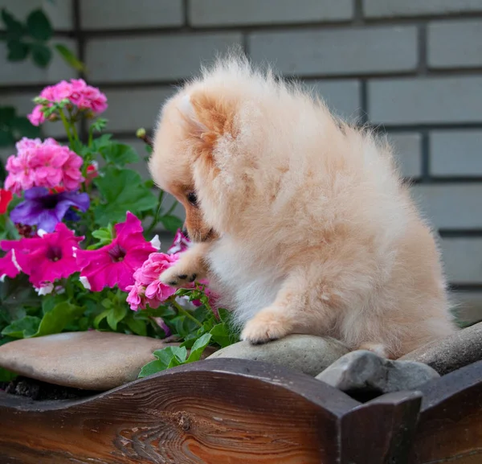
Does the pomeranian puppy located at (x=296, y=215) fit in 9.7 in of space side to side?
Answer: yes
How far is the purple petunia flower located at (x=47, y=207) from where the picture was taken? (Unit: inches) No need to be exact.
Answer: Roughly 39 in from the viewpoint.
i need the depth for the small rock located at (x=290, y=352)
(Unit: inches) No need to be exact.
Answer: Somewhere near 29 in.
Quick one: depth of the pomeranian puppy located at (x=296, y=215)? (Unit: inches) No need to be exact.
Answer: 30 in from the camera.
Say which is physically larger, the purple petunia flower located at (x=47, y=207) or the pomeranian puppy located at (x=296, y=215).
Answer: That's the pomeranian puppy.
